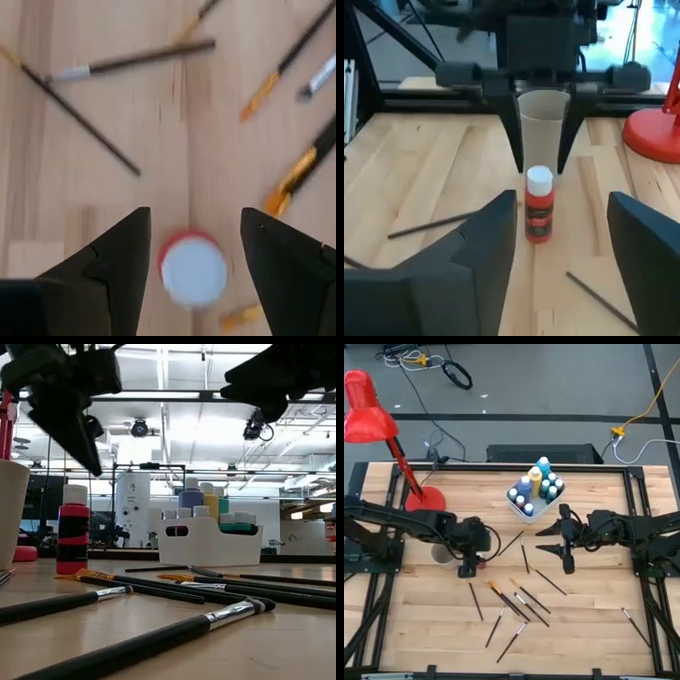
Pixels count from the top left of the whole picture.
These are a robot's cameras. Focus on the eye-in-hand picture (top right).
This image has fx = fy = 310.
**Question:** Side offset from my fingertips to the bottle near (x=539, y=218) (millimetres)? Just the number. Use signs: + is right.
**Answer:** -10

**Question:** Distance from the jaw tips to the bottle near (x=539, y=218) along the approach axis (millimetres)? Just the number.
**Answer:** 207

